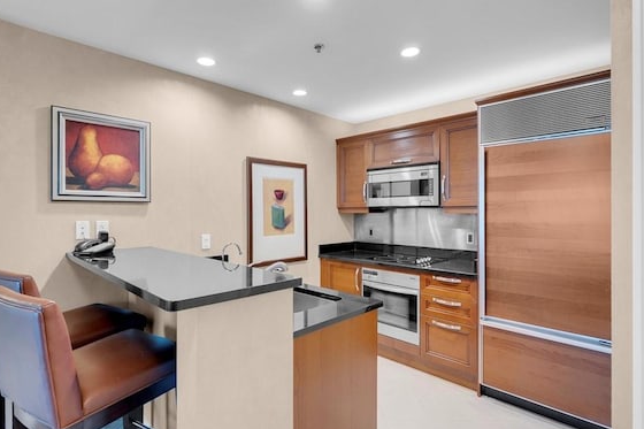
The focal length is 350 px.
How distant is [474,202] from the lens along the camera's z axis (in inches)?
121

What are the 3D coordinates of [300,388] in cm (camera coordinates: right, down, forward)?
(-9, 68, 137)

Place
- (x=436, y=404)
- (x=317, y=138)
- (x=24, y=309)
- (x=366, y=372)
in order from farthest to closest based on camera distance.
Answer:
(x=317, y=138)
(x=436, y=404)
(x=366, y=372)
(x=24, y=309)

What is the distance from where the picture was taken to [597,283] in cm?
217

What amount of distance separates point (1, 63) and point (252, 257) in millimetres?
2183

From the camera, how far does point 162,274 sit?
1.34 m

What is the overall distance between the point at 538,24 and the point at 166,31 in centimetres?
228

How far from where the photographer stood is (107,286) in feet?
7.57

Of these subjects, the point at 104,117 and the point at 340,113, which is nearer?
the point at 104,117

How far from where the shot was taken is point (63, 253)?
215 cm

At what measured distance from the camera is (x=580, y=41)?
2.37 meters

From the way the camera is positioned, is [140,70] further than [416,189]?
No

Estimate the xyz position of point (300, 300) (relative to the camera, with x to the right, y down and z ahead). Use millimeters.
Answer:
(-119, 466, 1874)

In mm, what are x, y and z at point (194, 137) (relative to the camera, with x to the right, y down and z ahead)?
(-1059, -640, 2806)

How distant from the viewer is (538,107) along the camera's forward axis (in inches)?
93.7

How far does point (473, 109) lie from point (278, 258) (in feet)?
7.77

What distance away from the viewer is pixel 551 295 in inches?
92.5

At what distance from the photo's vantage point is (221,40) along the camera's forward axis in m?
2.23

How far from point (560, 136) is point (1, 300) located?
290cm

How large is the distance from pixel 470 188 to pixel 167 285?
270 centimetres

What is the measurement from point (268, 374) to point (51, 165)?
197 centimetres

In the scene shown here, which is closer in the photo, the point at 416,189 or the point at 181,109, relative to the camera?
the point at 181,109

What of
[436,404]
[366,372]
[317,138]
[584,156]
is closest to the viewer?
[366,372]
